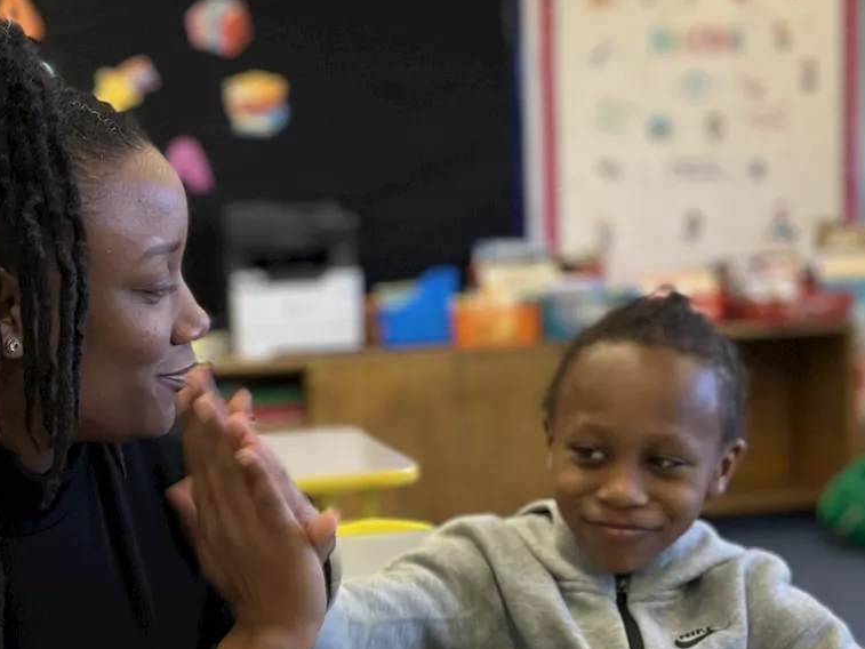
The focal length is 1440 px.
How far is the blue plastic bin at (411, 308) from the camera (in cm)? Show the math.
Edge pixels: (373, 301), (455, 300)
True size ≈ 26.8 cm
Apparent size = √((455 - 373)² + (301 - 300)²) = 82 px
Depth = focal length · true size / apparent size = 1440 · 26.8 / 82 = 470.6 cm
